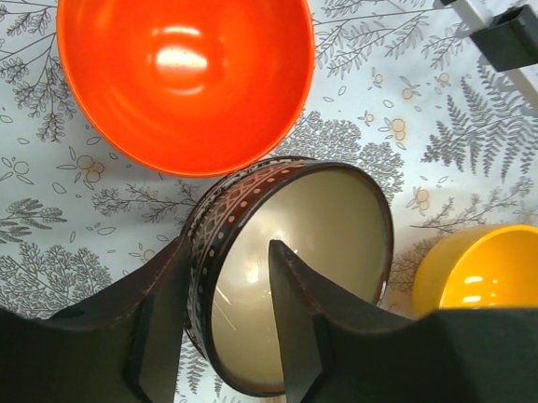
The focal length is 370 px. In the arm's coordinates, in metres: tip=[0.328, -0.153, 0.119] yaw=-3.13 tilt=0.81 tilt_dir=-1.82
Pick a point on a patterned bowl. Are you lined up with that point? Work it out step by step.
Patterned bowl: pixel (333, 233)
Where the gripper would land if it went straight down: (228, 247)
Gap right in the picture ≈ 0.066 m
Gap up in the picture ≈ -0.003 m
Picture right, in the arm's axes = (cos(yaw), sin(yaw)) = (cos(-3.13), sin(-3.13)) = (-1.000, -0.012)
Picture up, in the arm's axes = (-sin(yaw), cos(yaw)) = (0.012, -1.000)
Move = gap right × picture right + gap up × picture up = 0.066 × (-1.000, -0.012) + (-0.003) × (0.012, -1.000) = (-0.066, 0.002) m
Goal = tip + move = (0.328, -0.153) + (-0.066, 0.002) = (0.262, -0.151) m
Length of the move = √((-0.066)² + 0.002²) = 0.066 m
Lined up (within 0.02 m)? 0.066 ≥ 0.02, so no
